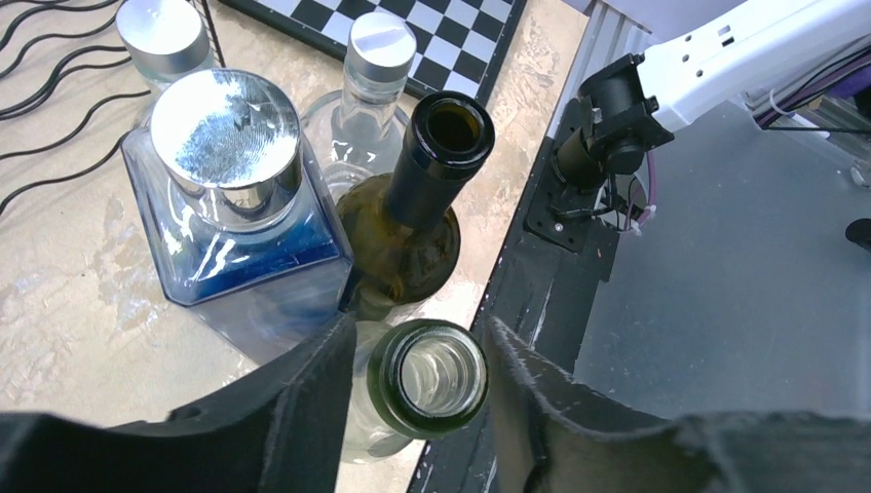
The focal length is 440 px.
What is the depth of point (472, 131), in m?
0.151
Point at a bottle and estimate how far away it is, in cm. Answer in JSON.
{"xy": [237, 210], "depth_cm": 11.2}
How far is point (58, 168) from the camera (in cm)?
37.3
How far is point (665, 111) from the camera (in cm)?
36.4
